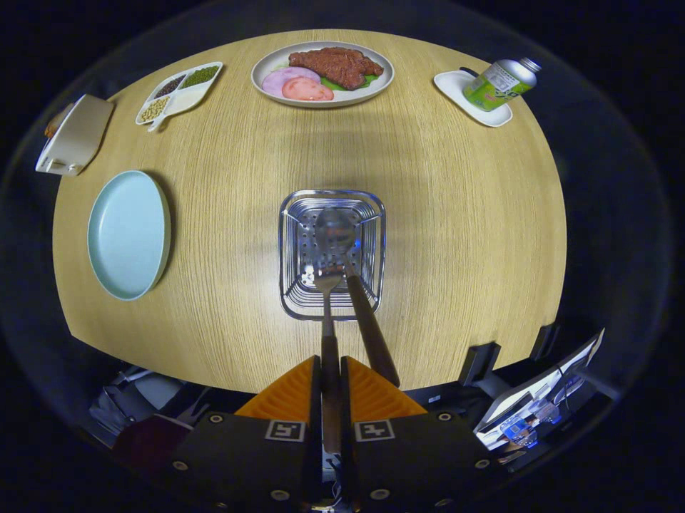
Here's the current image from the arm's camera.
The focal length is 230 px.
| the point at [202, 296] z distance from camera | 255 mm |
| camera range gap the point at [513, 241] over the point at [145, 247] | 37 mm |
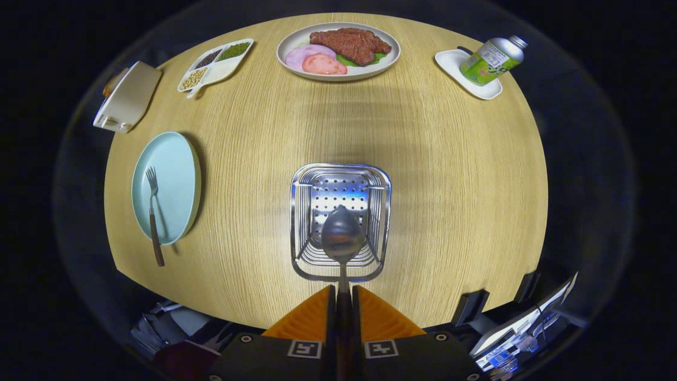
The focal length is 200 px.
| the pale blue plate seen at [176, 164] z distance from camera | 250 mm |
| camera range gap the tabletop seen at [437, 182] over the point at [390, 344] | 194 mm |
